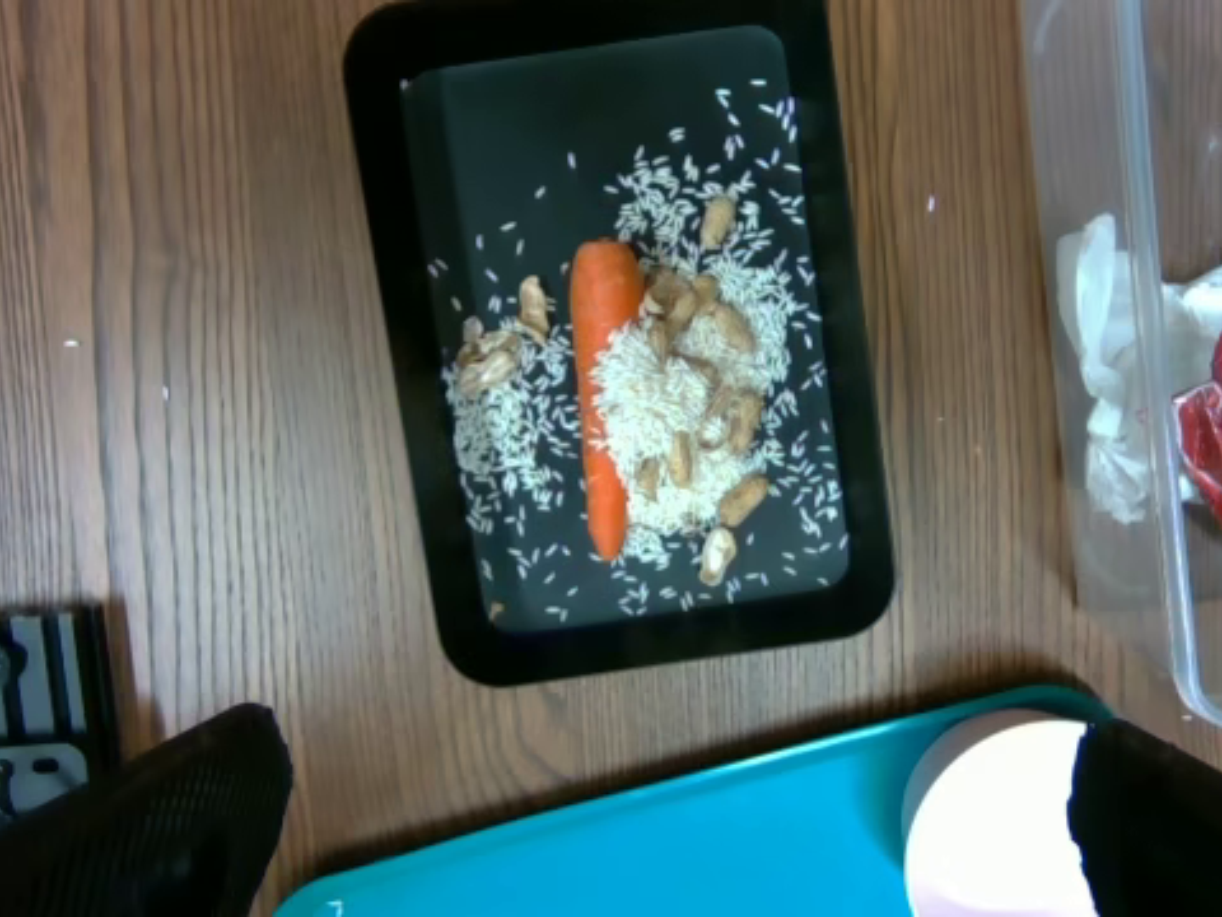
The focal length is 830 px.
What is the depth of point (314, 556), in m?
0.368
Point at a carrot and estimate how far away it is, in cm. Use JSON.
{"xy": [609, 284], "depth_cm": 33.0}
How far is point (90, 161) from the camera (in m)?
0.351
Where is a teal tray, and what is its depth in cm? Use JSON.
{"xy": [762, 836], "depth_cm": 38.1}
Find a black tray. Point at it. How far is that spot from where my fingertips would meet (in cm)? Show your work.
Where the fingertips would meet: pixel (674, 753), depth ~ 9.5 cm
Black tray: pixel (444, 126), depth ~ 35.0 cm
Forward = object depth - fingertip depth = 35.0 - 9.5 = 25.5 cm
Right of the fingertips ~ -10.0 cm
Down from the fingertips ~ -17.6 cm
Distance = sqrt(forward**2 + right**2 + down**2) = sqrt(25.5**2 + (-10.0)**2 + (-17.6)**2) = 32.6 cm
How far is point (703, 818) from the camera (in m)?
0.380
